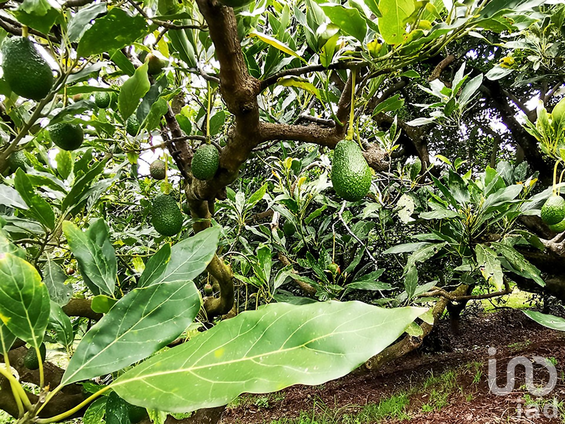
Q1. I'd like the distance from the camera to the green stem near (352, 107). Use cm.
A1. About 59.2 cm

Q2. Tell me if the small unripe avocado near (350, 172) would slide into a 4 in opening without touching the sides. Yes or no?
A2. Yes

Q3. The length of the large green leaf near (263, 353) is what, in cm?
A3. About 22.4 cm

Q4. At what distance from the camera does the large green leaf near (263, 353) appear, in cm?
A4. About 29.2 cm

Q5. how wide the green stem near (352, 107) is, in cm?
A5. About 0.5 cm

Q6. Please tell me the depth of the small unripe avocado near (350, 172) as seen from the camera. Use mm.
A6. About 639 mm

